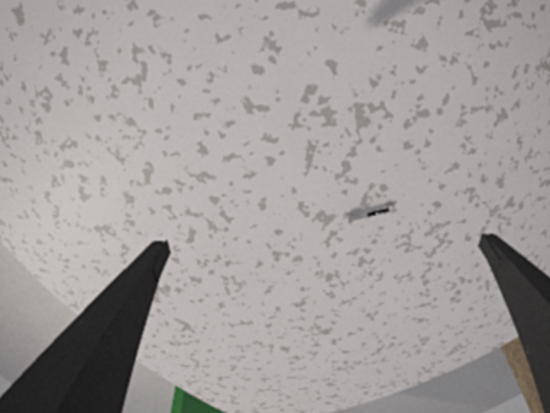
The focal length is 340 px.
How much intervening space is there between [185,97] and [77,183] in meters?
0.091

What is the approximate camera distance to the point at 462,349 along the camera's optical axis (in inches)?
11.57

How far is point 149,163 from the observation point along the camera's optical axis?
174mm

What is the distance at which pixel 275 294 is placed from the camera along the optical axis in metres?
0.231

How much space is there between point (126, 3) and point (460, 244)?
242 millimetres

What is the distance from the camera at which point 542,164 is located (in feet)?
0.567

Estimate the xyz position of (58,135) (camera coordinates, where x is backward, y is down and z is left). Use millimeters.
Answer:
(-164, -36, 123)

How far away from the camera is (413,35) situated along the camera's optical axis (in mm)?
134

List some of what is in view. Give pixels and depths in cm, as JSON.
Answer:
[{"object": "bolt", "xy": [366, 215], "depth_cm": 18.7}]

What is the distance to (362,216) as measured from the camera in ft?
0.614

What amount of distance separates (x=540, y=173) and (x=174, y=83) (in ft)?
0.748

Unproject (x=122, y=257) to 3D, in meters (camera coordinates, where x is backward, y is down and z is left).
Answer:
(-0.214, 0.036, 0.103)

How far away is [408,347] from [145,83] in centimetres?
29.3

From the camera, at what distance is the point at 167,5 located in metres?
0.128

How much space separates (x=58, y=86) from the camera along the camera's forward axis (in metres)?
0.148
